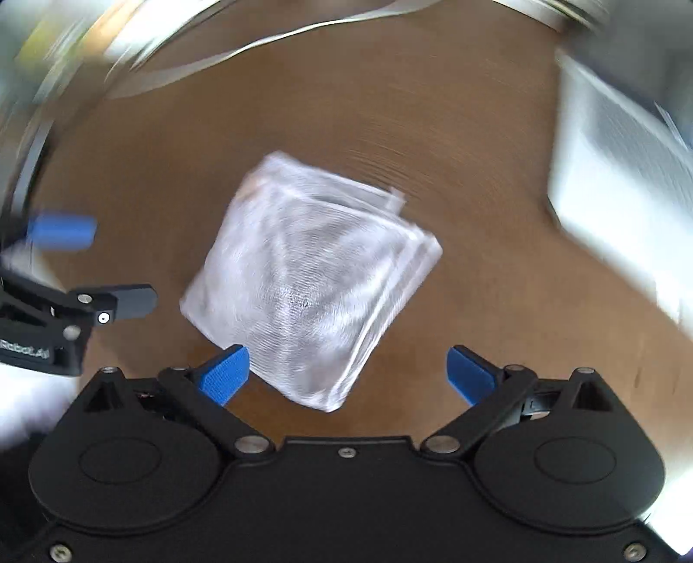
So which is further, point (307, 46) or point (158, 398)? That's point (307, 46).
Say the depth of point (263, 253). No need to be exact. I'd estimate 0.27 m.
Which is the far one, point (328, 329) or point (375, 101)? Point (375, 101) is further.
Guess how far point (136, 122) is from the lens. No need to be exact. 0.35 m or so.
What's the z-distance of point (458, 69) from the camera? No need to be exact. Around 0.29 m.
